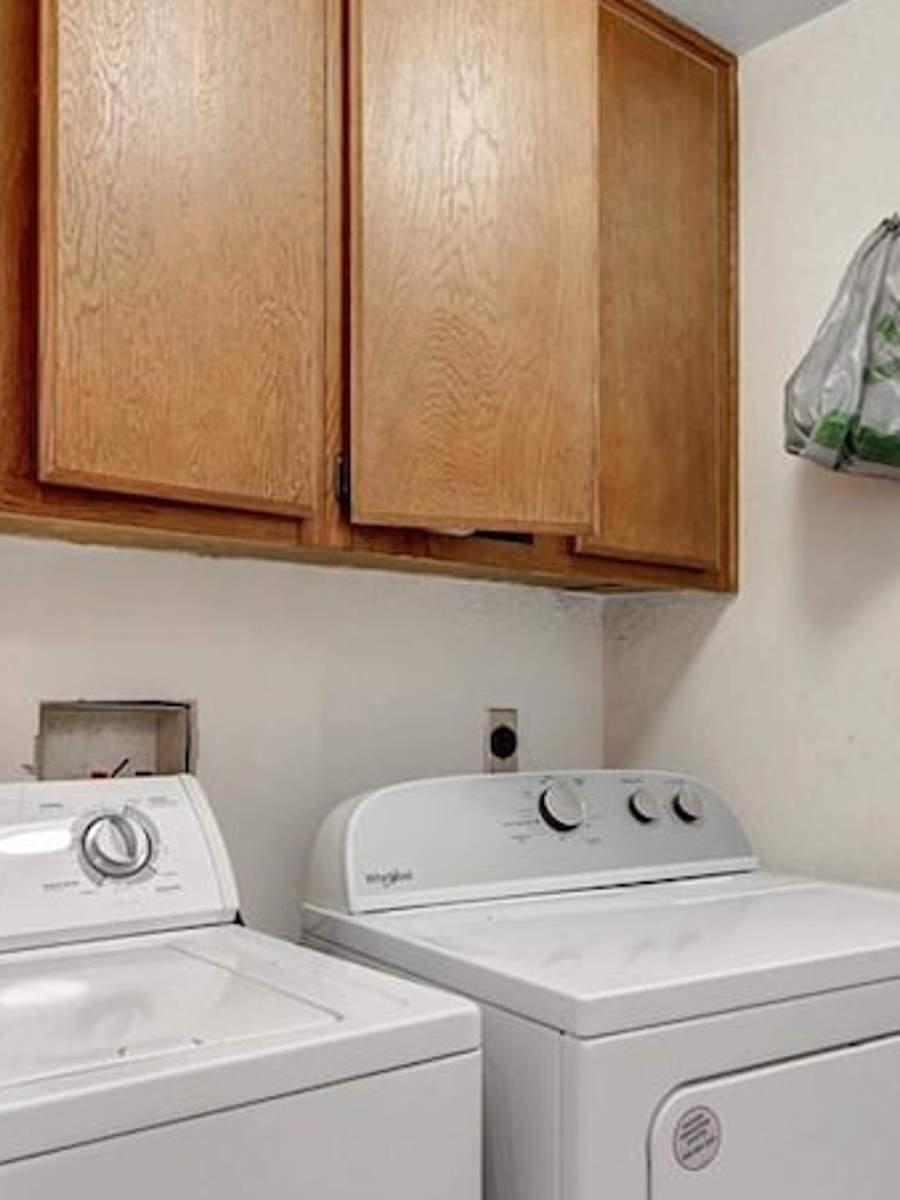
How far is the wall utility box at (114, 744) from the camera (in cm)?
178.5
